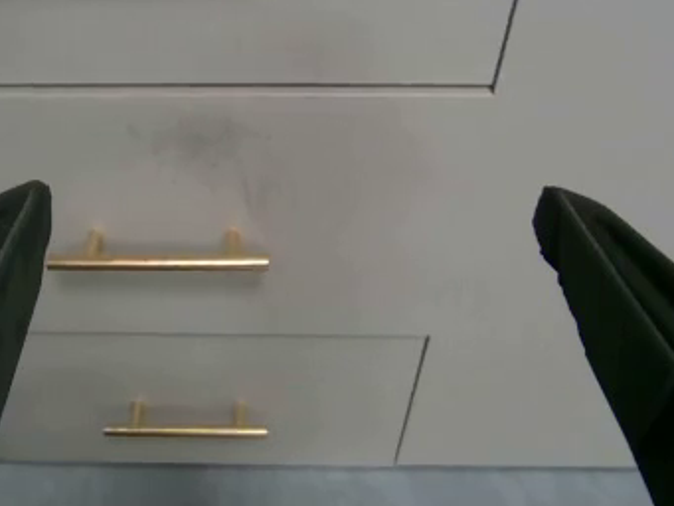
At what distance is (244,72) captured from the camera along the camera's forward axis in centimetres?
34.0

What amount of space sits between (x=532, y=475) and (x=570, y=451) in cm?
10.5

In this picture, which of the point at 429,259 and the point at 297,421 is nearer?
the point at 429,259

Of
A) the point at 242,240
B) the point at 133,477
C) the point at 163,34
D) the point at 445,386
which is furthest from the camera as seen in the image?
the point at 133,477

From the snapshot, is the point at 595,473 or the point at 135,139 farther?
the point at 595,473

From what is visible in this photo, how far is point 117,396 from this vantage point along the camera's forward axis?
564 millimetres

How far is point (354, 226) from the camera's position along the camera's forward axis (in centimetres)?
43.1

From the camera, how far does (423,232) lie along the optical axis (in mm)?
440

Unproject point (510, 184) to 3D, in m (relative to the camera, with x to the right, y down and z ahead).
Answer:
(0.106, -0.043, 0.416)

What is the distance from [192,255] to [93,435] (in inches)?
11.29

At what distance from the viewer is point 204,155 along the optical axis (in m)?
0.376

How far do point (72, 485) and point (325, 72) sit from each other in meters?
0.622

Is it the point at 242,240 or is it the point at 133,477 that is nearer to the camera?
the point at 242,240

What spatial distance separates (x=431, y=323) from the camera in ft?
1.691

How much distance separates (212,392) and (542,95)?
364 millimetres

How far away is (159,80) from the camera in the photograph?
13.28 inches

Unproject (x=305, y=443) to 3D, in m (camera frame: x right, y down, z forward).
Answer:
(-0.034, 0.188, 0.644)

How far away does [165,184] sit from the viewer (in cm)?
39.0

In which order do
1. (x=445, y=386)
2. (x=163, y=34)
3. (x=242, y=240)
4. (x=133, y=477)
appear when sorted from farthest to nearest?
(x=133, y=477) → (x=445, y=386) → (x=242, y=240) → (x=163, y=34)

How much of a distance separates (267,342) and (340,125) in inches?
8.44

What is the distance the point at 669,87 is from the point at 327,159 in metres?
0.191

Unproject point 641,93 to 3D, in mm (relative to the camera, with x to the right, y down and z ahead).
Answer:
(166, -88, 375)

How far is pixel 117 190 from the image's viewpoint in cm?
38.9
